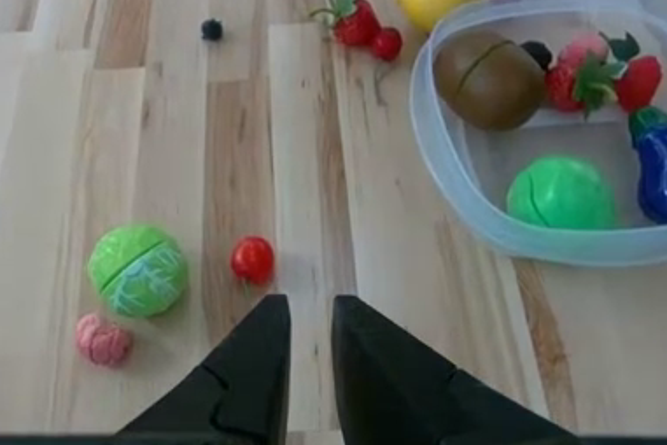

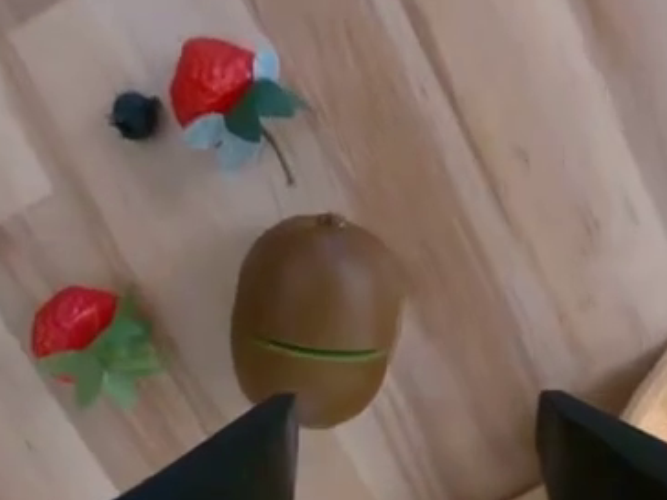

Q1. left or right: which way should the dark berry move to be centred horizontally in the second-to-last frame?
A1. Right.

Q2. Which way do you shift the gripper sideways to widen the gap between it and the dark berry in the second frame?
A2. Right.

